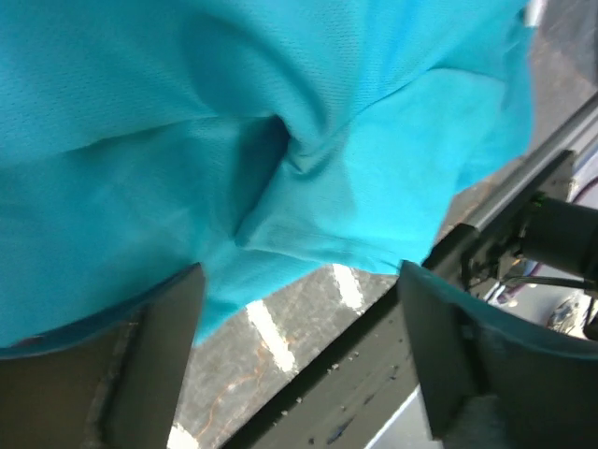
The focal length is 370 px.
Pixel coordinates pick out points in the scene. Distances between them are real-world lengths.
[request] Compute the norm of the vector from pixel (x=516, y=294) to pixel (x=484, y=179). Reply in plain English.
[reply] roughly 19.9 centimeters
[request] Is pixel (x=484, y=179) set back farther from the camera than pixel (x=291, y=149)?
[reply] Yep.
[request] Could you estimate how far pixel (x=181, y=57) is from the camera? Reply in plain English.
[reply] Around 10.6 centimeters.
